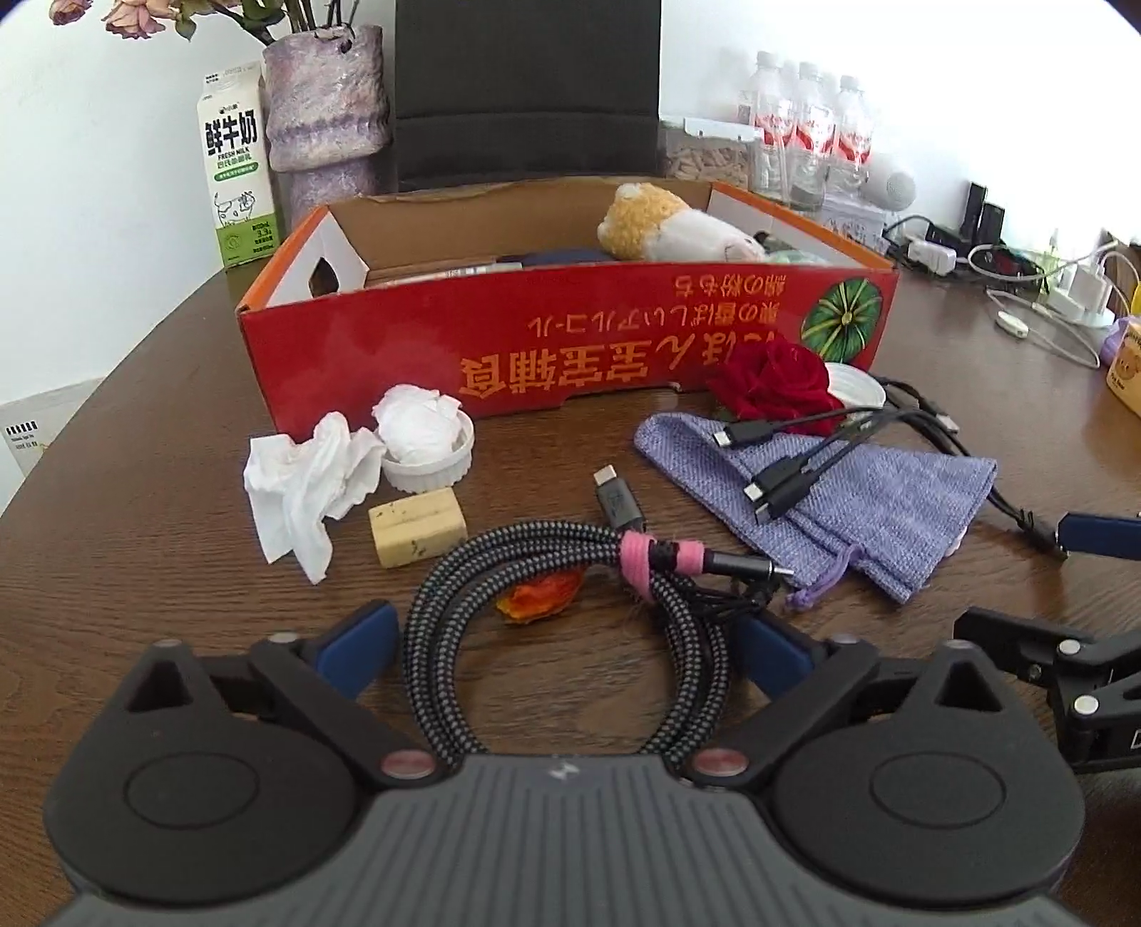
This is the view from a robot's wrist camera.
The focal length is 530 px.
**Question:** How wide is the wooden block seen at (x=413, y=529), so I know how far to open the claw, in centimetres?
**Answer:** 3.1 cm.

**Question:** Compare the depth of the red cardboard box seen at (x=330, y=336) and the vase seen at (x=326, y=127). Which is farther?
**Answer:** The vase.

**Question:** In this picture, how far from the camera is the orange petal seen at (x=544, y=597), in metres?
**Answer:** 0.153 m.

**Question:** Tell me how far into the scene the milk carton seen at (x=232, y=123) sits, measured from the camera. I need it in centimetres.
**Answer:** 37.9 cm.

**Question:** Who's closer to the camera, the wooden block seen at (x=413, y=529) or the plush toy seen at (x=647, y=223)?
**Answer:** The wooden block.

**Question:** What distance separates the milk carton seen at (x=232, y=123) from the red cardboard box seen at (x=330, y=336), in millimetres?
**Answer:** 445 mm.

